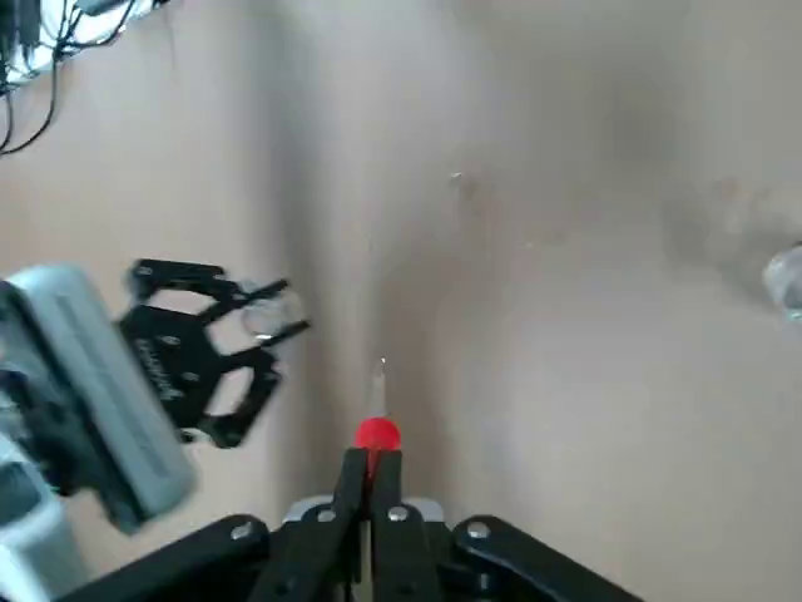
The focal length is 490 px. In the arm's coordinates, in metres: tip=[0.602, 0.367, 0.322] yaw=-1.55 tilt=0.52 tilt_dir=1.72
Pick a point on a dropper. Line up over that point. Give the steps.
Dropper: pixel (377, 435)
Going straight down, the gripper lands at: (571, 308)
Gap right in the picture ~ -0.004 m
Gap up in the picture ~ 0.009 m, ignoring height (the point only appears below the landing spot because of the viewpoint)
Picture right, in the arm's axes = (cos(yaw), sin(yaw)) = (cos(-1.55), sin(-1.55)) = (0.021, -1.000)
Picture up, in the arm's axes = (-sin(yaw), cos(yaw)) = (1.000, 0.021)
Move = gap right * picture right + gap up * picture up = -0.004 * (0.021, -1.000) + 0.009 * (1.000, 0.021) = (0.009, 0.004) m
Goal = tip + move = (0.602, 0.367) + (0.009, 0.004) = (0.611, 0.371) m
Length of the move = sqrt(0.009**2 + 0.004**2) = 0.010 m
Lined up already (within 0.02 m)? 0.010 < 0.02, so yes
